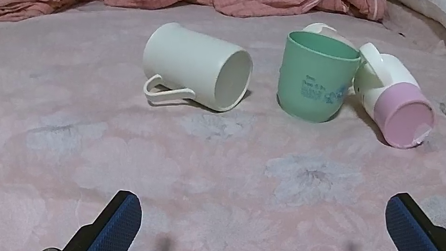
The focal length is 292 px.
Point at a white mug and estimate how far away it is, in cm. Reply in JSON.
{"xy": [198, 67], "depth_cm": 28.7}
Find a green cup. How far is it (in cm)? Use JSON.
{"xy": [317, 76], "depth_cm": 30.1}
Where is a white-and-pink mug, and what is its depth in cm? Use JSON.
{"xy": [397, 102], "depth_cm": 26.8}
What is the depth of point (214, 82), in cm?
28.1
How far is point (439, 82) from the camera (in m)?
0.519
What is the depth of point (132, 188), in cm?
18.3
